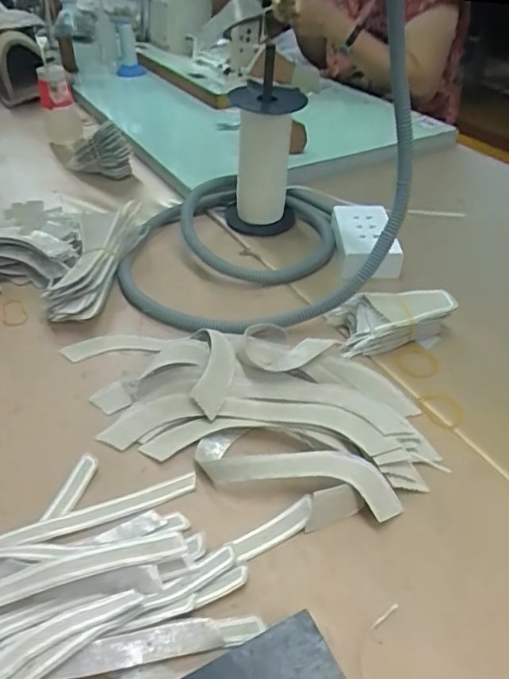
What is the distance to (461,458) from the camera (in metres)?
0.450

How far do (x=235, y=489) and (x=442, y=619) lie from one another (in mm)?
170

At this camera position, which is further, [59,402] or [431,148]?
[431,148]

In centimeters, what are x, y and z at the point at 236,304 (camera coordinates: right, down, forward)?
(-2.1, -4.1, 63.6)

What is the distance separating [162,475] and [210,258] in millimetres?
312

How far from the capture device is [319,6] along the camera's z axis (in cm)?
101.5

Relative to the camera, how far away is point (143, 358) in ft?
1.787

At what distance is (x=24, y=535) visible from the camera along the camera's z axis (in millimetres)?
396

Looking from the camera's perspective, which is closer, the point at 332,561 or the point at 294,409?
the point at 332,561

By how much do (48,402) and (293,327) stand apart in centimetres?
25.3

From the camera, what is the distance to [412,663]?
1.094 feet

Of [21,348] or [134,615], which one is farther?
[21,348]

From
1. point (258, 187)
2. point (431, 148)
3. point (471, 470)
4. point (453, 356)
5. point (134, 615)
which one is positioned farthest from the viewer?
point (431, 148)

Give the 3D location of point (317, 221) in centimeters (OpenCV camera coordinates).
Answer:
(8.6, -16.1, 73.3)

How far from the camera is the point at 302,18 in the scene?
103.2 cm

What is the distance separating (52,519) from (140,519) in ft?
0.218

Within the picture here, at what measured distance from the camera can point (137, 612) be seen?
13.44 inches

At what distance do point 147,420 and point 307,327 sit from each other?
198 millimetres

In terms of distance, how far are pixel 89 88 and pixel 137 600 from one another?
0.994m

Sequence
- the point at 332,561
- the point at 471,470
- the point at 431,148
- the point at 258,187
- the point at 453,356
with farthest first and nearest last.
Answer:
the point at 431,148, the point at 258,187, the point at 453,356, the point at 471,470, the point at 332,561

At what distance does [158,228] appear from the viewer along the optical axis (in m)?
0.725

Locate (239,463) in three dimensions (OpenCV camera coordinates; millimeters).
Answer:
(-12, 97, 419)

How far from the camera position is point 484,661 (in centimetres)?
33.2
